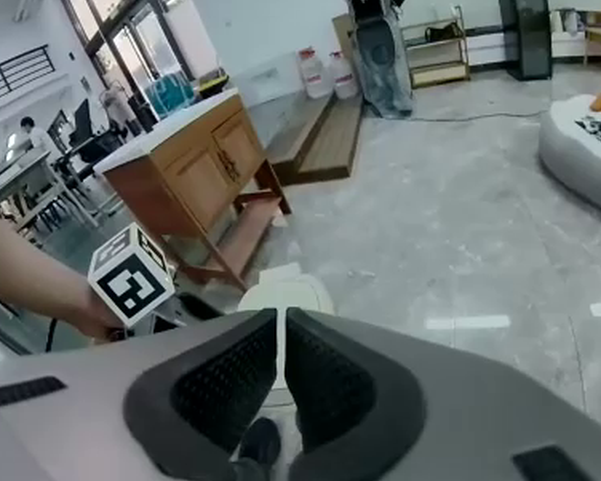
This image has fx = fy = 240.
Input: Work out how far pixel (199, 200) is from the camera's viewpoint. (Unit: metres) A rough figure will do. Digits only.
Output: 0.8
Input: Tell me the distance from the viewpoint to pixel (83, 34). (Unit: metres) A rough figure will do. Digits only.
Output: 2.8
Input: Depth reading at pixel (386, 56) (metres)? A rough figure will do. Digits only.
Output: 1.5
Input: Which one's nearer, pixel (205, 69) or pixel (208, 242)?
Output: pixel (208, 242)
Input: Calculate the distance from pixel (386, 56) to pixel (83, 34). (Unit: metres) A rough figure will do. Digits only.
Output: 6.3
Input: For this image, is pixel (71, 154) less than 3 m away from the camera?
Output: Yes.
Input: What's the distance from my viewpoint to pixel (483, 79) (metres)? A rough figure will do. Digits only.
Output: 1.9
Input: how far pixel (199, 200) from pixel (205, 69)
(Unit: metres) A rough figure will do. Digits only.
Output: 3.7
